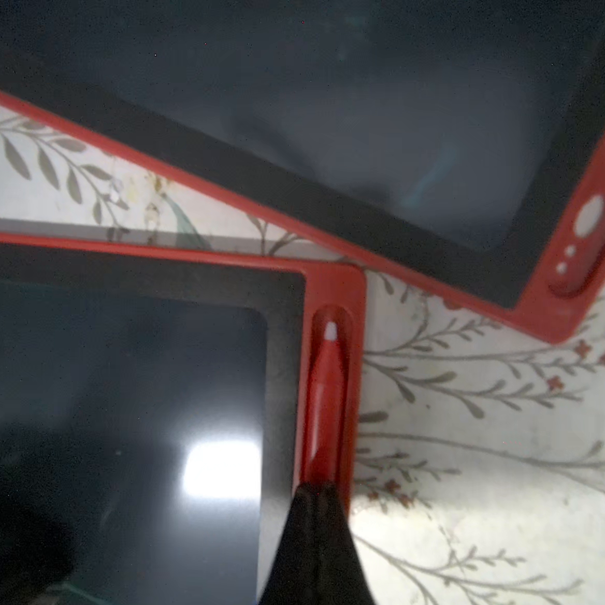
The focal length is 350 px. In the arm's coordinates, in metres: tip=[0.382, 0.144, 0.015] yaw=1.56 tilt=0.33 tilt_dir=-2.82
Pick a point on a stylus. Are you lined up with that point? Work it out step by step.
Stylus: at (325, 397)
Where the gripper would land: (324, 494)
Error right in the image ≈ 0.001 m
Error up in the image ≈ 0.028 m
Image right, in the arm's axes = (cos(yaw), sin(yaw)) = (cos(1.56), sin(1.56)) = (0.011, 1.000)
Image up, in the arm's axes = (-sin(yaw), cos(yaw)) = (-1.000, 0.011)
Move = error right × image right + error up × image up = 0.001 × (0.011, 1.000) + 0.028 × (-1.000, 0.011) = (-0.028, 0.001) m
New position = tip + move = (0.382, 0.144) + (-0.028, 0.001) = (0.354, 0.145) m
Length of the move = √((-0.028)² + 0.001²) = 0.028 m
Lined up (within 0.02 m)? 0.028 ≥ 0.02, so no
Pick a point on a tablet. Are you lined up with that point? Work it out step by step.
Tablet: at (53, 377)
Where the gripper would land: (324, 494)
Error right in the image ≈ -0.076 m
Error up in the image ≈ 0.030 m
Image right, in the arm's axes = (cos(yaw), sin(yaw)) = (cos(1.56), sin(1.56)) = (0.011, 1.000)
Image up, in the arm's axes = (-sin(yaw), cos(yaw)) = (-1.000, 0.011)
Move = error right × image right + error up × image up = -0.076 × (0.011, 1.000) + 0.030 × (-1.000, 0.011) = (-0.031, -0.076) m
New position = tip + move = (0.382, 0.144) + (-0.031, -0.076) = (0.351, 0.068) m
Length of the move = √((-0.031)² + (-0.076)²) = 0.082 m
Lined up (within 0.02 m)? 0.082 ≥ 0.02, so no
